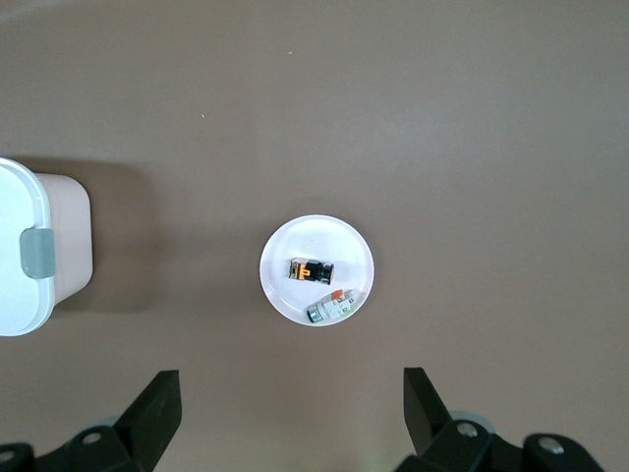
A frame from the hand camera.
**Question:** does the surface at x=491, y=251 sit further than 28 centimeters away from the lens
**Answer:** yes

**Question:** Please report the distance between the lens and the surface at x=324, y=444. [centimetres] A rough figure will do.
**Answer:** roughly 68 centimeters

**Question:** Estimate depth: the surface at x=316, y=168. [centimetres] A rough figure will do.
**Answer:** roughly 61 centimeters

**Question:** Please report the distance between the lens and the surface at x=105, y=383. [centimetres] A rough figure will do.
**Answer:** roughly 68 centimeters

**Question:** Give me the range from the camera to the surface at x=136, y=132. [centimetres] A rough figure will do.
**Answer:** roughly 61 centimeters

